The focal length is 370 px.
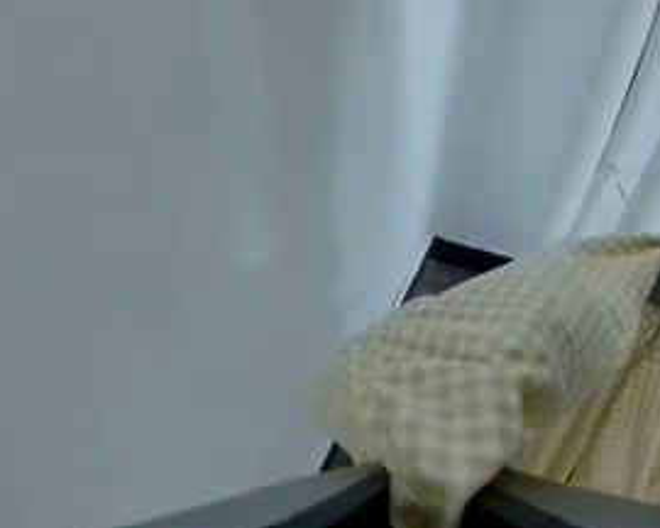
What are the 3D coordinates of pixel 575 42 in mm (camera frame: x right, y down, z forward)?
(498, -487, 609)

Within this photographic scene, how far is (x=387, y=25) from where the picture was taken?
0.367 meters

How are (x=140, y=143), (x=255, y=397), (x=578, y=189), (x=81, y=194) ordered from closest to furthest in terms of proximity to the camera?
1. (x=81, y=194)
2. (x=140, y=143)
3. (x=255, y=397)
4. (x=578, y=189)

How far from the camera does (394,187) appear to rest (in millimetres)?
591

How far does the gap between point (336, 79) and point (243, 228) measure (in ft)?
0.529

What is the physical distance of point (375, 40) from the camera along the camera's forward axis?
352 millimetres

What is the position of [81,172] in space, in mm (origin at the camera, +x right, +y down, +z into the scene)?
(-100, -37, 138)

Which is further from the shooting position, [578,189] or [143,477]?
[578,189]

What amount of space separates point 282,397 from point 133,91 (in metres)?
0.333

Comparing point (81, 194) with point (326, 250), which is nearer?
point (81, 194)

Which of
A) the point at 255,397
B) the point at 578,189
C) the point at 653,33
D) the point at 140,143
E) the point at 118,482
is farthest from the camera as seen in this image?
the point at 578,189

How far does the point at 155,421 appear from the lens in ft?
0.701

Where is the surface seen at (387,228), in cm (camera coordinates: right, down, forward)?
(9.7, -6.1, 62.3)

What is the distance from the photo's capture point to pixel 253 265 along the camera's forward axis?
0.913ft

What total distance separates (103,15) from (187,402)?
220 mm

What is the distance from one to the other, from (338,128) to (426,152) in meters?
0.446

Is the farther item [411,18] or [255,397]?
[411,18]

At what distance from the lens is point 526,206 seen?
0.895 m

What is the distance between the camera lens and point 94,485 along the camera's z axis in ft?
0.561

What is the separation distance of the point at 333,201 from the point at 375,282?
0.300 metres

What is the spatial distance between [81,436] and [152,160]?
0.451ft

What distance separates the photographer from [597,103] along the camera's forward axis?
504 millimetres

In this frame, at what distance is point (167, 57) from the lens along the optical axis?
0.517ft
